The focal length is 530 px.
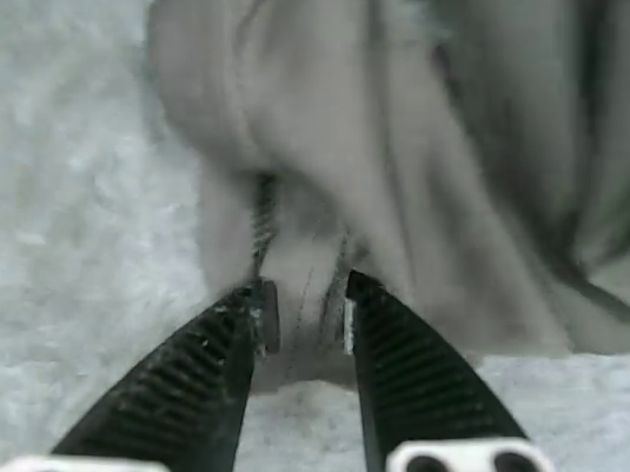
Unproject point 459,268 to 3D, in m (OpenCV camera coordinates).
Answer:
(0.036, 0.008, 0.135)

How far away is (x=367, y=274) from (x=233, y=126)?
0.048m

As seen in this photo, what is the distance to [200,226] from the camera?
0.128 metres

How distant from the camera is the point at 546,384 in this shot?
16.0cm

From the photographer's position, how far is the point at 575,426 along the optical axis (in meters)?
0.168

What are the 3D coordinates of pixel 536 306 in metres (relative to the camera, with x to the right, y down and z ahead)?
(0.055, 0.017, 0.134)

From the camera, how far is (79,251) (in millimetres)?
129

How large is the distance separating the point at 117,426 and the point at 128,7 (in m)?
0.079

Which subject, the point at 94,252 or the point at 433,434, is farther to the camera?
the point at 94,252

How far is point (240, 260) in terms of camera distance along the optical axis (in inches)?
5.05

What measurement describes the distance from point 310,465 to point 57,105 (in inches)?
4.81

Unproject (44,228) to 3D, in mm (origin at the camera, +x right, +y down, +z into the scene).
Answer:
(-64, -2, 126)

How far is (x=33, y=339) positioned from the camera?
0.138 meters

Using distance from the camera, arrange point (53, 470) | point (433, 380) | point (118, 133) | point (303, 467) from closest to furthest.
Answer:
point (53, 470), point (433, 380), point (118, 133), point (303, 467)

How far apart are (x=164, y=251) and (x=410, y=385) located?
68 millimetres

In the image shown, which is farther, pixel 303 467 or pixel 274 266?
pixel 303 467

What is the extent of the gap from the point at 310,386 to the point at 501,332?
5.4 cm

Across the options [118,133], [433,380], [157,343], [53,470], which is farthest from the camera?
[157,343]

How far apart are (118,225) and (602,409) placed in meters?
0.151

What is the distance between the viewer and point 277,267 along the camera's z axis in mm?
129

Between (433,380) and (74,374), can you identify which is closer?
(433,380)

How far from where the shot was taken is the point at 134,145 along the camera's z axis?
119 mm

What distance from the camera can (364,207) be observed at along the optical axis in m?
0.120
